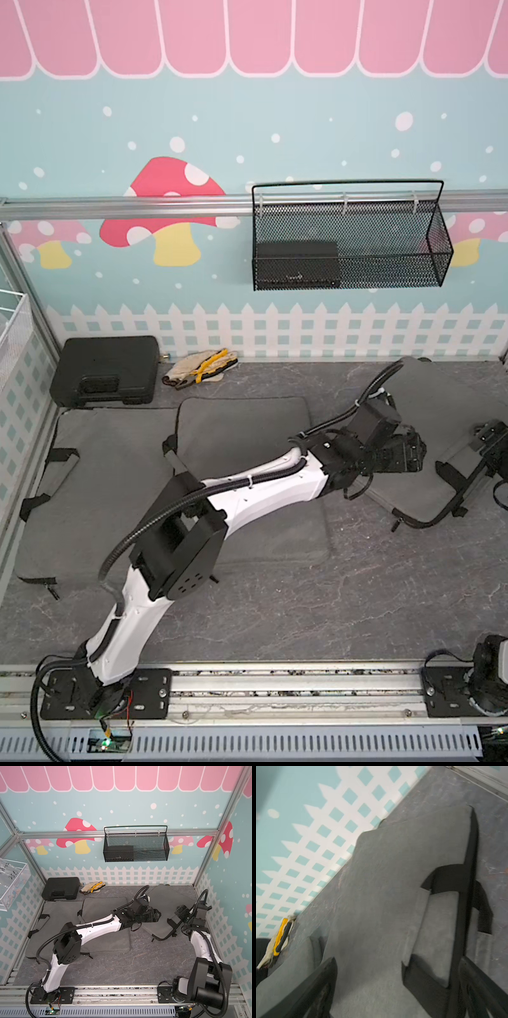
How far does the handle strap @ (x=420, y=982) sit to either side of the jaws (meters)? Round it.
right: 0.03 m

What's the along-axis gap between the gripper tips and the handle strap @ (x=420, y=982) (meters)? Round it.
0.06 m

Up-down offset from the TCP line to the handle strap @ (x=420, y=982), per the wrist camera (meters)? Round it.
down: 0.11 m

